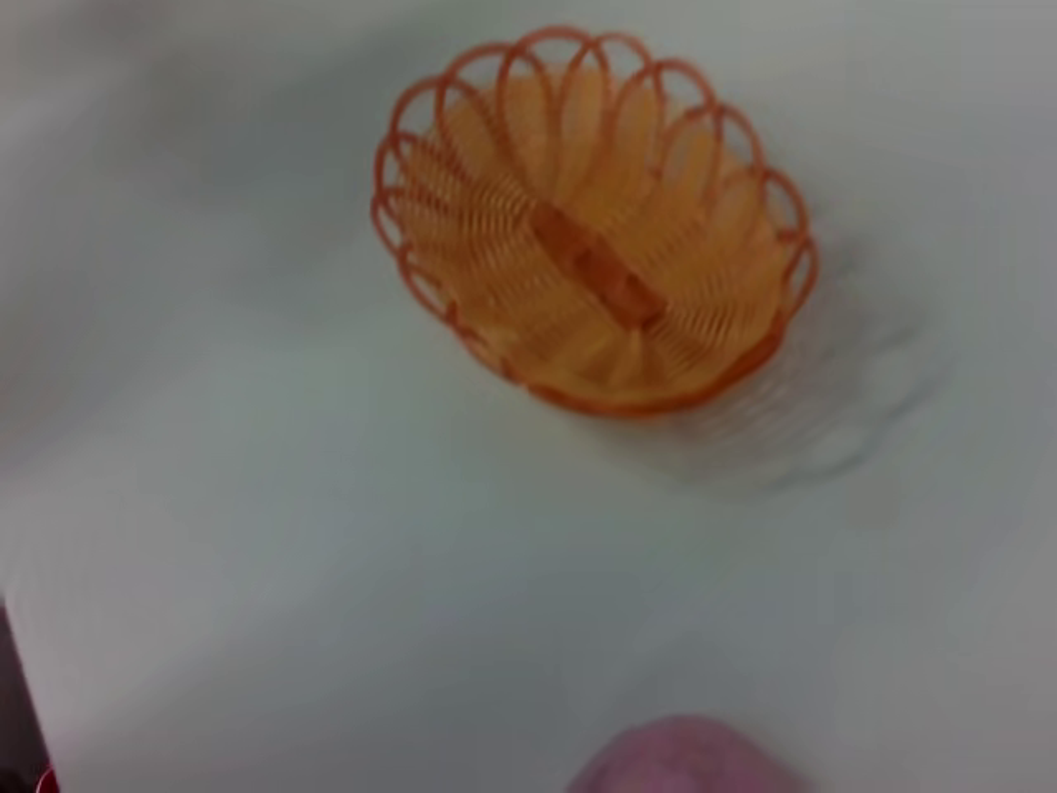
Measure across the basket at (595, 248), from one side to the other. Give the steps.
Real size ≈ 16.9 cm
Edges: (465, 346), (715, 96)
Size in pixels = √((715 − 465)² + (346 − 96)²) = 354 px
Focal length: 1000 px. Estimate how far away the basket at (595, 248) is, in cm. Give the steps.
Depth = focal length × real size / size in pixels = 1000 × 16.9 / 354 = 47.7 cm
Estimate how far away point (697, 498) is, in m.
0.39
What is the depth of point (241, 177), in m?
0.50
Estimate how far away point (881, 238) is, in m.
0.43
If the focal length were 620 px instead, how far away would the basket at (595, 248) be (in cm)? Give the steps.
Depth = focal length × real size / size in pixels = 620 × 16.9 / 354 = 29.6 cm
